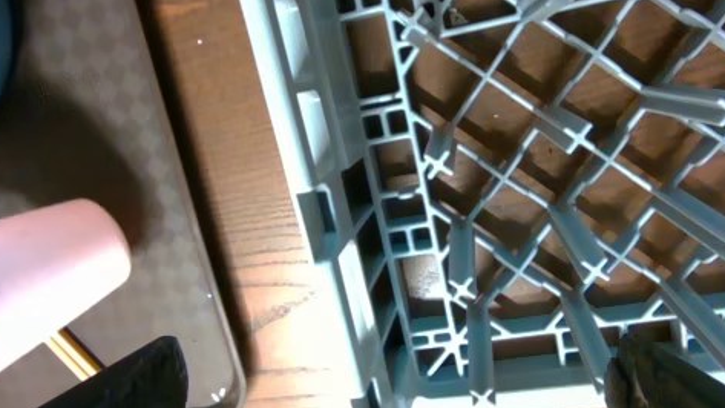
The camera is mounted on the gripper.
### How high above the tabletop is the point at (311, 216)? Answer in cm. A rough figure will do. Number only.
10

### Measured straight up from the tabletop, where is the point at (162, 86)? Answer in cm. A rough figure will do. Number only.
0

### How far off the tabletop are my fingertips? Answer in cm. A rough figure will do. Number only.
20

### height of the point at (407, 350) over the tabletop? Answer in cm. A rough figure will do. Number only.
2

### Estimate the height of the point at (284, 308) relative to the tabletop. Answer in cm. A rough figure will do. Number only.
0

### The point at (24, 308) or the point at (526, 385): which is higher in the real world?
point at (24, 308)

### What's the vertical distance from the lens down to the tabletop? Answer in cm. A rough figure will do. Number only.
28

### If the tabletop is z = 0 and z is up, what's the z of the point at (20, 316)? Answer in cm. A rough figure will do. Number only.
9

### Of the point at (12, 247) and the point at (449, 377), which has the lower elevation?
point at (449, 377)

